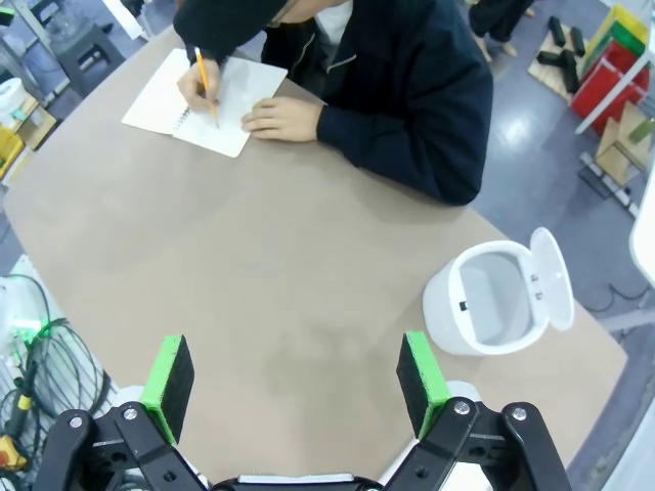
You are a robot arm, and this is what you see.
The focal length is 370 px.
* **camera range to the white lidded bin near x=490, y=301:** 53.0 centimeters.
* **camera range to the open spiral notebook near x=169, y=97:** 63.8 centimeters.
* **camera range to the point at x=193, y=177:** 59.3 centimeters.
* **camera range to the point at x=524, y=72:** 172.7 centimeters.
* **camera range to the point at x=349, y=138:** 54.7 centimeters.
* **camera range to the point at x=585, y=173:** 156.6 centimeters.
